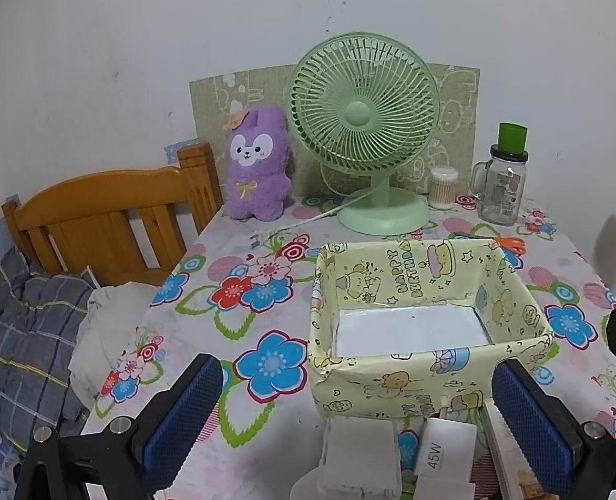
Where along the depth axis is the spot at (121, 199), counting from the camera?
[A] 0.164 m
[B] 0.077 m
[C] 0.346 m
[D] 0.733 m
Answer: D
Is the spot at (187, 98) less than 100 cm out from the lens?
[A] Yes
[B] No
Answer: A
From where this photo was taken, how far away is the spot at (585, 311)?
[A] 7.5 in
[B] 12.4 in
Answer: B
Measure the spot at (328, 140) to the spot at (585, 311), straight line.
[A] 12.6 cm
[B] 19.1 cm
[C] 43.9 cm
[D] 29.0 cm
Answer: C
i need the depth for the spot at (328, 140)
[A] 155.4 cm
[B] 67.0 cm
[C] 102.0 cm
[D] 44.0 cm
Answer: D
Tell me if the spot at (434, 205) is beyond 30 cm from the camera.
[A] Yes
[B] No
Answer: A
